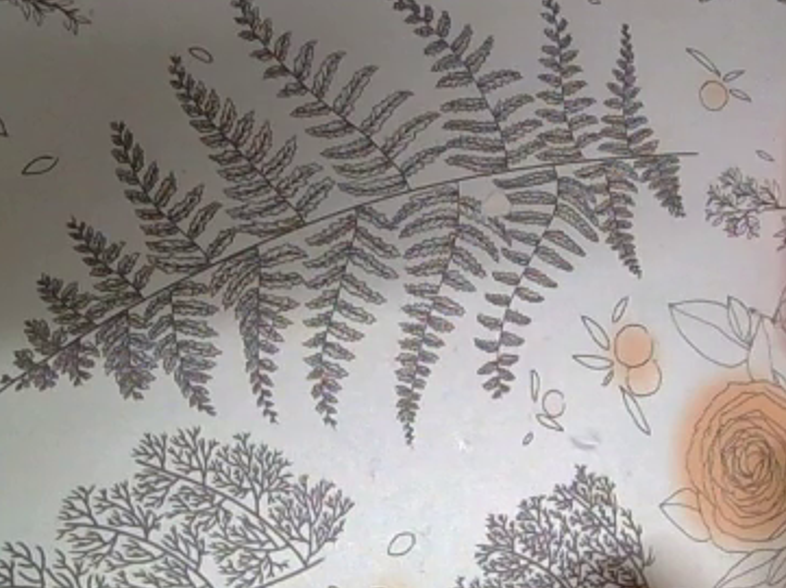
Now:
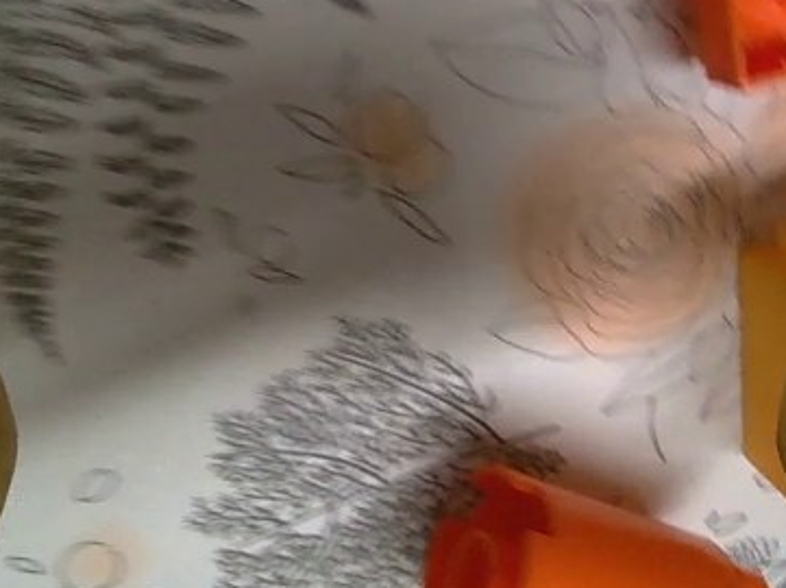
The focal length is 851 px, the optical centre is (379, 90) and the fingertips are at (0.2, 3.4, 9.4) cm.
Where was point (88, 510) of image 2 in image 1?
[389, 563]
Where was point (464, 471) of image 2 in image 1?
out of view
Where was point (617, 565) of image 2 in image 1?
out of view
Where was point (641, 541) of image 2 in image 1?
out of view
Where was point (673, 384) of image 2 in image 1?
[757, 582]
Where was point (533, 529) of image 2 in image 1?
out of view
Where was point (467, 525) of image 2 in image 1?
out of view
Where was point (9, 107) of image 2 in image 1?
[443, 268]
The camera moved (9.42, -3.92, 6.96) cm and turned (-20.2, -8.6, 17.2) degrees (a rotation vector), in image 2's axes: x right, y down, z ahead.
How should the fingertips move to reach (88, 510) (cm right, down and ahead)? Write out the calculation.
In image 1: (389, 563)
Lens distortion: small
Without the rotation = (389, 563) rotated by (20.2, 8.6, -17.2) degrees = (594, 193)
Parallax in x = 594 - 88 = 506 px
Pixels from centre = 594 - 379 = 215 px
Depth = (focal length · move right - pixels from centre · move ahead) / parallax = (851 · 9.42 - 215 · 6.96) / 506 = (8016.42 - 1496.4) / 506 = 6520.02 / 506 = 12.9 cm
Right of the camera = (x - centre x) · depth / focal length = (88 - 379) · 12.9 / 851 = -4.4 cm
Down from the camera = (y - centre y) · depth / focal length = (510 - 90) · 12.9 / 851 = 6.4 cm
From the fingertips = (right, down, depth) - fingertips = (-4.4, 6.4, 12.9) - (0.2, 3.4, 9.4) = (-4.6, 3.0, 3.5) cm
Is that point where the fingertips would close? no
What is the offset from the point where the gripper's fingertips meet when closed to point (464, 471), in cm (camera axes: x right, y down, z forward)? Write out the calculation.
In image 1: out of view, so can't triangulate
Depth by eye ≈ 13.6 cm
Right of the camera = (x - centre x) · depth / focal length = (464 - 379) · 13.6 / 851 = 1.4 cm
Down from the camera = (y - centre y) · depth / focal length = (471 - 90) · 13.6 / 851 = 6.1 cm
From the fingertips = (right, down, depth) - fingertips = (1.4, 6.1, 13.6) - (0.2, 3.4, 9.4) = (1.2, 2.7, 4.2) cm
Is that point where the fingertips would close? no
